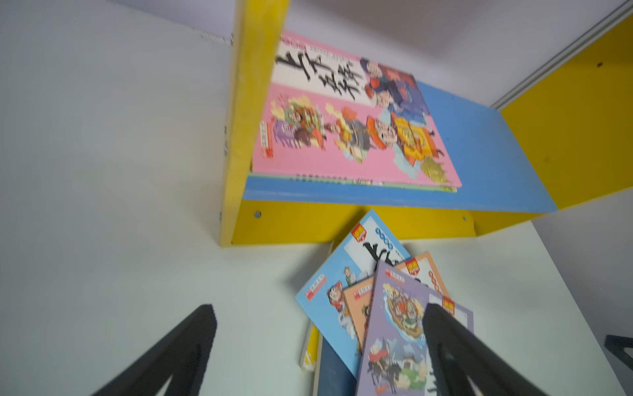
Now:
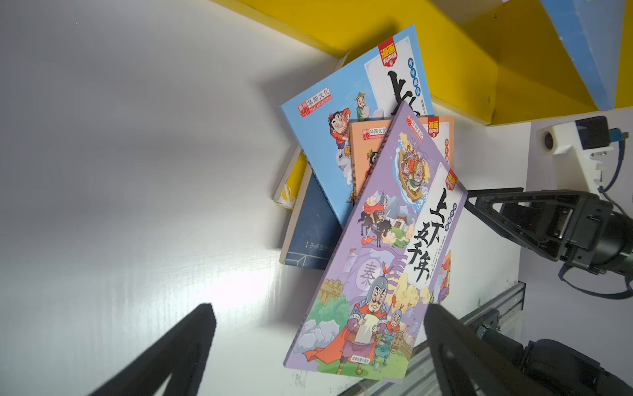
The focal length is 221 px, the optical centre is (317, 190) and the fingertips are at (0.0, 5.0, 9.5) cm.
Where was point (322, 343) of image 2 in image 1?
out of view
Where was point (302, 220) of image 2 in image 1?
[322, 380]
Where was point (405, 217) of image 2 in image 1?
[412, 355]
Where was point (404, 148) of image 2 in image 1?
[391, 295]
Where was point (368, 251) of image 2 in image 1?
out of view
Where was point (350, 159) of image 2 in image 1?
[350, 317]
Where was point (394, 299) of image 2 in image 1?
out of view
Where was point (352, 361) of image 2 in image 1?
out of view
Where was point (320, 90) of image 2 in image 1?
[318, 277]
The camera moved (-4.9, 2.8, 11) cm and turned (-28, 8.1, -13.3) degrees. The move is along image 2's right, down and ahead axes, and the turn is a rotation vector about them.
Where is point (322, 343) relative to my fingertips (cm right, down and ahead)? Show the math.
Same point in image 1: out of view, so can't triangulate
Depth ≈ 18.6 cm
Right of the camera ≈ 0.4 cm
Down from the camera ≈ 12.1 cm
Offset = (right, down, depth) - fingertips = (0.4, 12.1, 18.6) - (0.0, 5.0, 9.5) = (0.4, 7.1, 9.1) cm
Would closing now pinch that exact spot? no
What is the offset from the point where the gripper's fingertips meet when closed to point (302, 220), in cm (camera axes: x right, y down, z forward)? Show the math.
Same point in image 1: (322, 380)
Lens distortion: small
Corrected for the turn = (322, 380) rotated by (28, -8.1, 13.3) degrees = (269, 236)
Shift in x = 269 - 302 = -33 px
Pixels from centre = 269 - 317 = -48 px
Depth = (focal length · move right - pixels from centre · move ahead) / shift = (221 · (-4.9) - (-48) · 11) / (-33) = (-1082.9 - (-528)) / (-33) = -554.9 / (-33) = 16.8 cm
Right of the camera ≈ -1.2 cm
Down from the camera ≈ 2.1 cm
Offset = (right, down, depth) - fingertips = (-1.2, 2.1, 16.8) - (0.0, 5.0, 9.5) = (-1.2, -2.9, 7.3) cm
Would closing now pinch that exact spot? no
